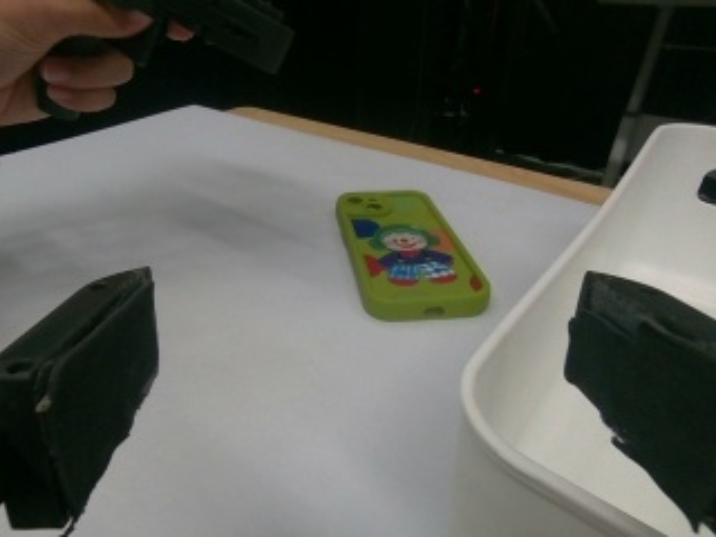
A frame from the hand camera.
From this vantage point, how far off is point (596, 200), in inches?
About 18.9in.
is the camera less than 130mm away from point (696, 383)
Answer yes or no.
yes
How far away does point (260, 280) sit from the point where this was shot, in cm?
Looks like 31.3cm.
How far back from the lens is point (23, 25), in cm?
I'd say 22.3cm.
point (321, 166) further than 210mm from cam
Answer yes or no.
yes
